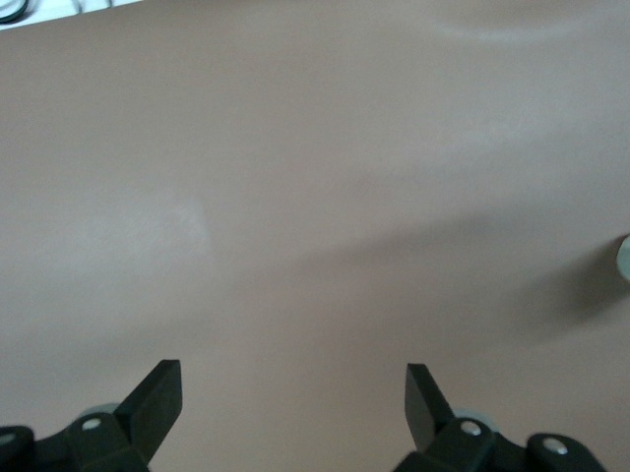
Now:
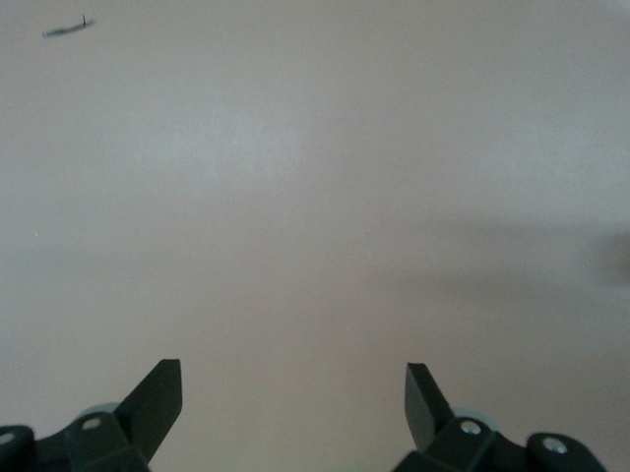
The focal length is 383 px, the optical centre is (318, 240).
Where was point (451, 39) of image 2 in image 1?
[260, 117]
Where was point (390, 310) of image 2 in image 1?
[303, 458]
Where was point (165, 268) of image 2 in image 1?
out of view
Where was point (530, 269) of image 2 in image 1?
[451, 354]
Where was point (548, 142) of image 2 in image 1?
[418, 201]
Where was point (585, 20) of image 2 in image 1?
[406, 54]
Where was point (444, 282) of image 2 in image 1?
[356, 403]
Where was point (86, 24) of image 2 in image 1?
out of view
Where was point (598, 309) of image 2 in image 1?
[544, 371]
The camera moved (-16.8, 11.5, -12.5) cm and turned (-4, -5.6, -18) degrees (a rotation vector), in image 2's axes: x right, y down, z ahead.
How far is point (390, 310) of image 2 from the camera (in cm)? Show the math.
In image 1: (303, 458)
Lens distortion: small
With the camera's turn undone = (303, 458) rotated by (4, 5.6, 18) degrees = (280, 414)
Parallax in x = 280 - 390 = -110 px
Pixels from centre = 280 - 318 = -38 px
Depth = (focal length * move right - pixels from centre * move ahead) / parallax = (383 * (-16.8) - (-38) * (-12.5)) / (-110) = (-6434.4 - 475) / (-110) = -6909.4 / (-110) = 62.8 cm
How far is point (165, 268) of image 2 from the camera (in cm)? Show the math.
In image 1: out of view, so can't triangulate
Estimated depth: about 64.1 cm
